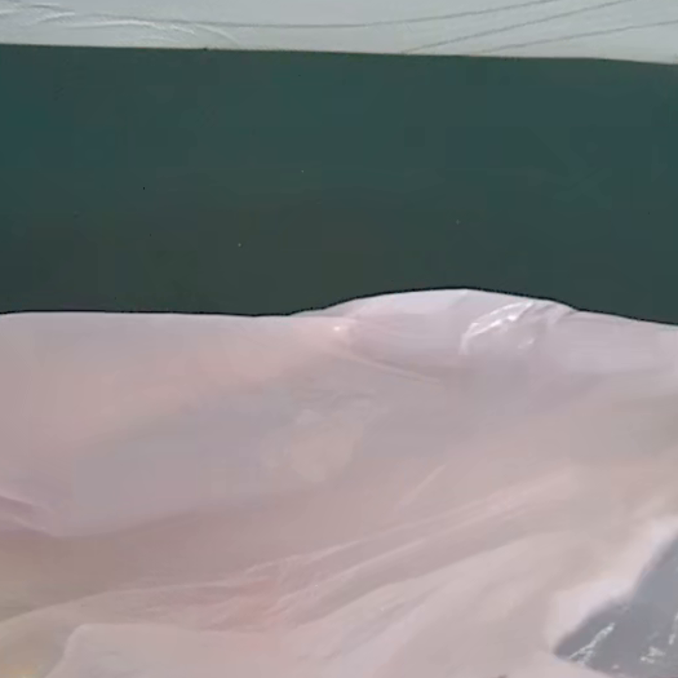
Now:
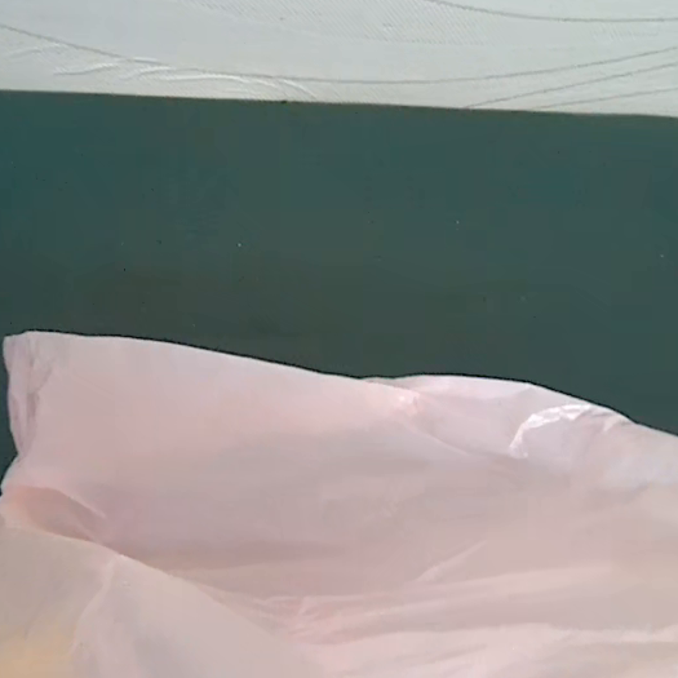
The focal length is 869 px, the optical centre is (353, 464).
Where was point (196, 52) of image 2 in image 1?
out of view
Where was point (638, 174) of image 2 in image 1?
[584, 121]
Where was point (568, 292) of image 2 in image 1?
[515, 246]
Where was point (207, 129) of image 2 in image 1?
[121, 82]
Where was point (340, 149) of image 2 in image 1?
[267, 100]
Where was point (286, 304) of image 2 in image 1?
[212, 267]
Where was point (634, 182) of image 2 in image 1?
[580, 129]
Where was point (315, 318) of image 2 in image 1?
[245, 282]
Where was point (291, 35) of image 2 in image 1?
out of view
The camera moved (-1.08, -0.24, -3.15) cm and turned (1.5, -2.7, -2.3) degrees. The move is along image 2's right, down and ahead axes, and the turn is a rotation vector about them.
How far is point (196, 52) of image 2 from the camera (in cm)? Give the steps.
In image 1: out of view, so can't triangulate
Depth by eye ≈ 51.7 cm
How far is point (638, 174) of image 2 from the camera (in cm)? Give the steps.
In image 1: (584, 121)
Lens distortion: small, but non-square pixels can throw off triangulation
Depth by eye ≈ 58.5 cm
